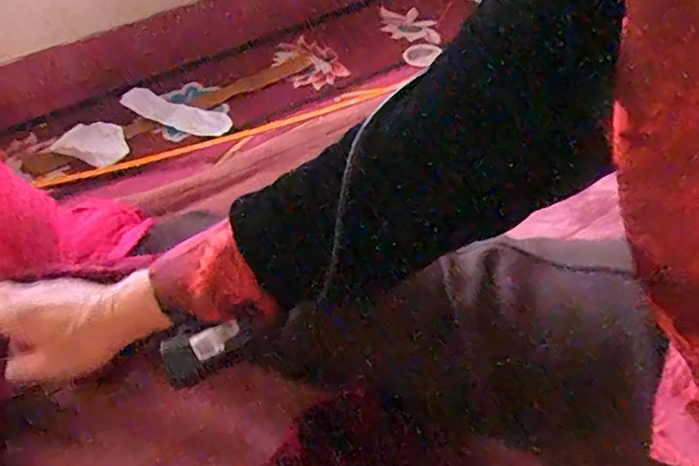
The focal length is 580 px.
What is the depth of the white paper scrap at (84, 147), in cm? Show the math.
Edges: (47, 149), (130, 151)
Actual span: about 12.0 cm
Span in pixels = sqrt((130 - 47)^2 + (151 - 149)^2) = 83 px
Depth = focal length * actual span / span in pixels = 580 * 12.0 / 83 = 83.9 cm
